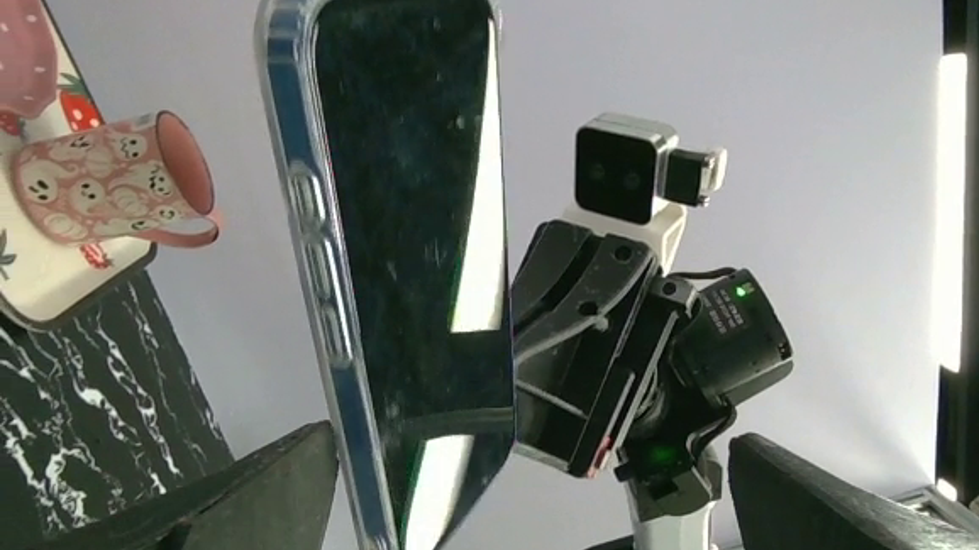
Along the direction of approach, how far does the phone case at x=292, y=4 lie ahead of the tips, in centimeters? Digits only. 3.1
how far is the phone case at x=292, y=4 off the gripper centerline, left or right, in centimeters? 3.9 left
